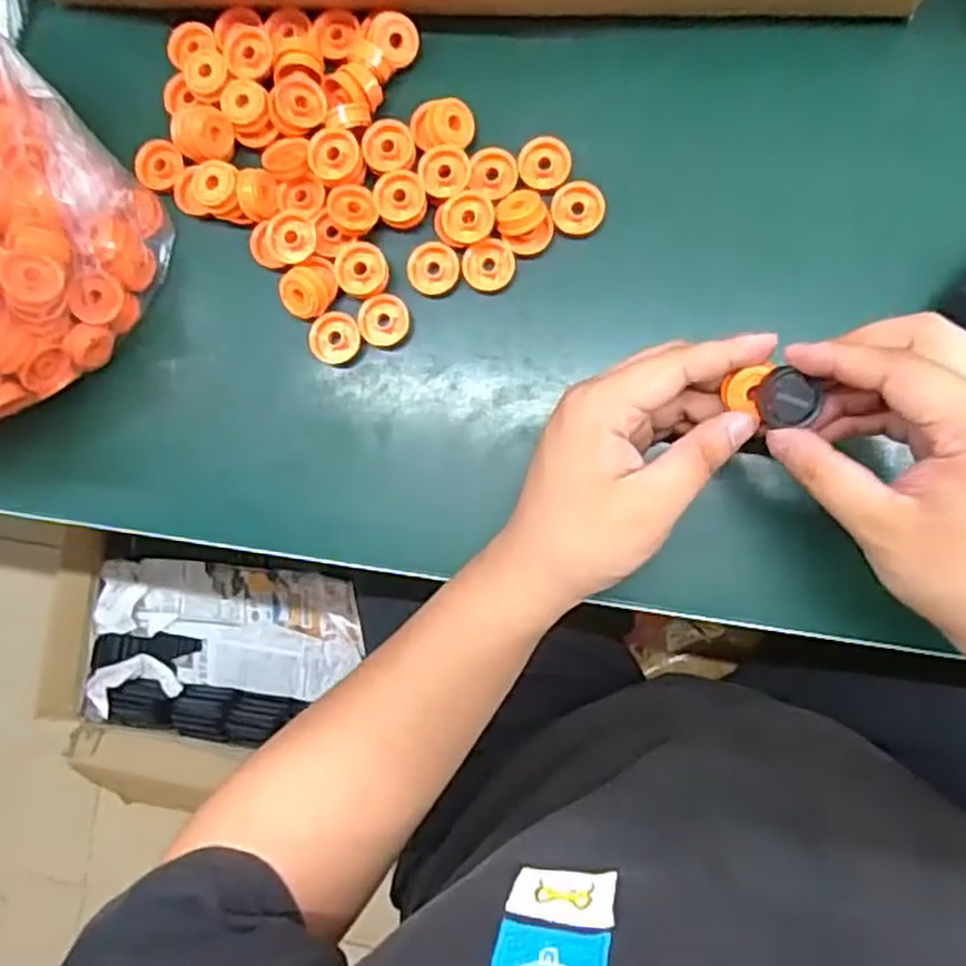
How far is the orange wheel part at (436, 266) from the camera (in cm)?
39.8
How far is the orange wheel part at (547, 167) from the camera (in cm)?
39.6
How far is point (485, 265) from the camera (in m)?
0.39
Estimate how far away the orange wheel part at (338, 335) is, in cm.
40.7
